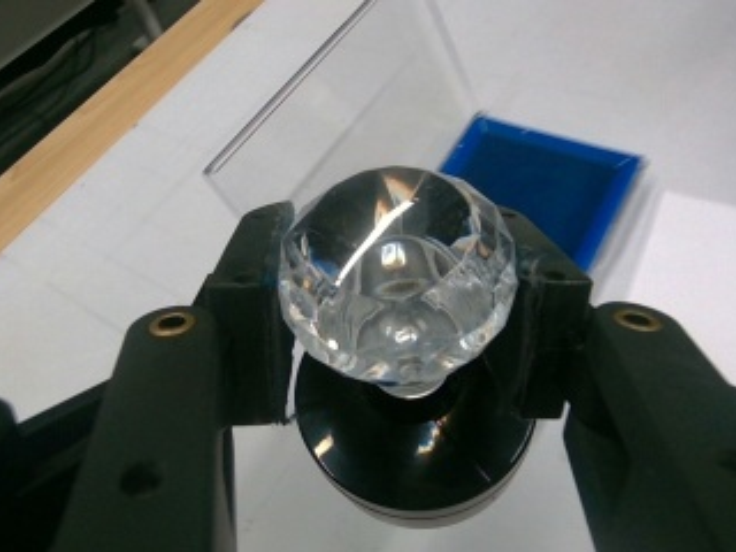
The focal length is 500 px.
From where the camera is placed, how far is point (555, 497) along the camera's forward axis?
180 millimetres

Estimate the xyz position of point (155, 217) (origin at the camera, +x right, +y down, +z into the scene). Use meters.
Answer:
(-0.126, -0.035, 0.292)

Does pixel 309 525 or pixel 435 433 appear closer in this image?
pixel 435 433

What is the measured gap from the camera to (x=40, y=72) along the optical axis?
1565mm

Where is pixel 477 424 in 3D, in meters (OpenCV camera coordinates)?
(0.021, 0.029, 0.098)

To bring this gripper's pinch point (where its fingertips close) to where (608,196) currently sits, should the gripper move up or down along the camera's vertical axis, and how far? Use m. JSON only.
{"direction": "up", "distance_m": 0.031}

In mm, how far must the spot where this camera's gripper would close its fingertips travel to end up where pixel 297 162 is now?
113

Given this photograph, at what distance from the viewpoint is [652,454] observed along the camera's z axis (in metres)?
0.058

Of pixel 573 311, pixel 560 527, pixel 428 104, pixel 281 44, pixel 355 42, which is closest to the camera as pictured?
pixel 573 311

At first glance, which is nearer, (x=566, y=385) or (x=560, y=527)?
(x=566, y=385)

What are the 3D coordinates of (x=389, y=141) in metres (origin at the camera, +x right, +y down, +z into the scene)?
(0.012, -0.075, 0.278)

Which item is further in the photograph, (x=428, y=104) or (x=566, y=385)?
(x=428, y=104)

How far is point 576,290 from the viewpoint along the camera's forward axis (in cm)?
8.1

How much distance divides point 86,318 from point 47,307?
0.095ft

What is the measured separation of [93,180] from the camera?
0.320 m

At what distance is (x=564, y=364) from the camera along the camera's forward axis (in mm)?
87

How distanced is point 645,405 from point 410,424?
47 mm

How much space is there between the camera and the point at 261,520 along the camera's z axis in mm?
191

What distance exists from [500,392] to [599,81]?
256 millimetres

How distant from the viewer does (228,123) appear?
1.072 feet

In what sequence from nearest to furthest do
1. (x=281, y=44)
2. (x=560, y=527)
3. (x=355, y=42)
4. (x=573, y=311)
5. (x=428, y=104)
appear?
(x=573, y=311) → (x=560, y=527) → (x=355, y=42) → (x=428, y=104) → (x=281, y=44)

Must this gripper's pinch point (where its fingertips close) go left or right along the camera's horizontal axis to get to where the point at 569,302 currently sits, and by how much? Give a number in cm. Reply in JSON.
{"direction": "right", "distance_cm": 3.1}

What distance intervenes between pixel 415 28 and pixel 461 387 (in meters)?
0.208

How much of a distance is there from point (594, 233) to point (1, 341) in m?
0.303

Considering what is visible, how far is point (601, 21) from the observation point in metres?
0.316

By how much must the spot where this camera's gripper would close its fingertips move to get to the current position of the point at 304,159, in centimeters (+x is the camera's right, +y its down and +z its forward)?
(-2.9, -4.5, 10.4)

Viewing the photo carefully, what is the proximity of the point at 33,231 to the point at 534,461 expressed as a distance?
31.1cm
